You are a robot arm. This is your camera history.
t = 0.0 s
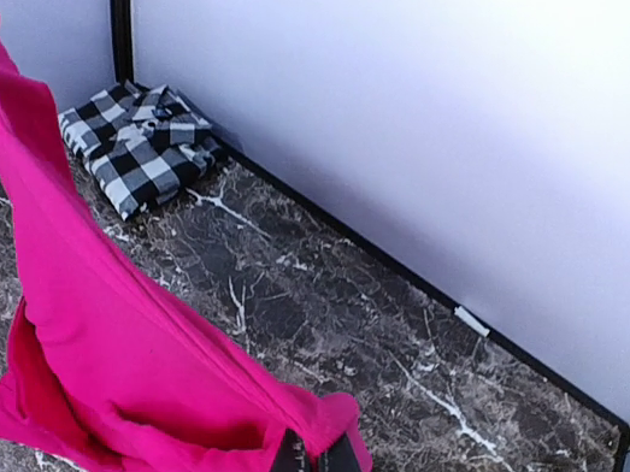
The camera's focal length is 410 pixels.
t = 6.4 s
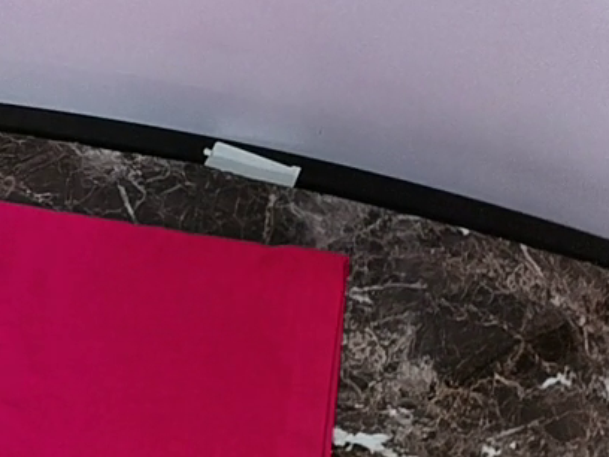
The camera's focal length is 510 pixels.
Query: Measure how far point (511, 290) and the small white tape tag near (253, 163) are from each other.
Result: roughly 0.191 metres
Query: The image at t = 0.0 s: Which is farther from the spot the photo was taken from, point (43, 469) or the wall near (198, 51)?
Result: the wall near (198, 51)
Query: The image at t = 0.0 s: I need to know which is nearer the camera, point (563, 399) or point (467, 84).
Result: point (467, 84)
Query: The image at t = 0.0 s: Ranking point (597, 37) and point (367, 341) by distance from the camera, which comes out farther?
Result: point (367, 341)
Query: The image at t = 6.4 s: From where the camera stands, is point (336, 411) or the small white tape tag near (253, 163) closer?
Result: point (336, 411)
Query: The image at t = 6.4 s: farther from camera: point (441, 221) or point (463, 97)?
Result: point (441, 221)
